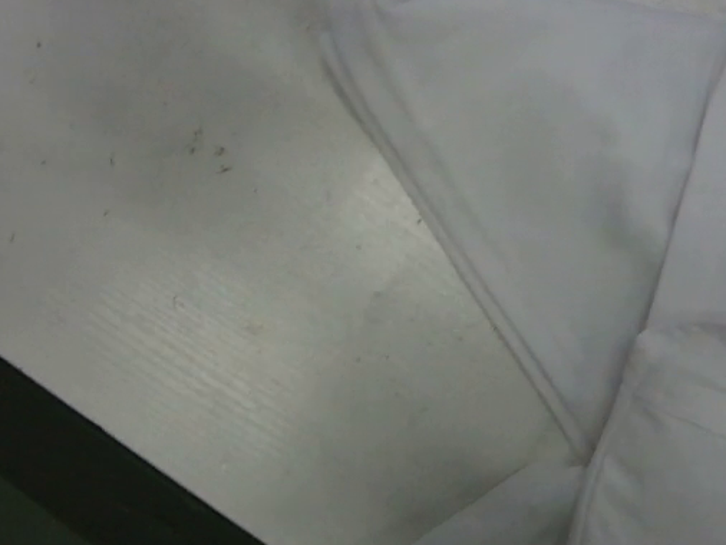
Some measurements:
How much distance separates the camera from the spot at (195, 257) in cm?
21.6 cm.
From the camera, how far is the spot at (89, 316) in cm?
Somewhere near 21.8 cm.
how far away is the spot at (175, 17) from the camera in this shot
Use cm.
Depth: 21.4 cm.
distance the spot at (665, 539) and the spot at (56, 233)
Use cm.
Close to 26.3 cm.
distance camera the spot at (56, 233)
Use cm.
The spot at (56, 233) sits about 21.7 cm away.
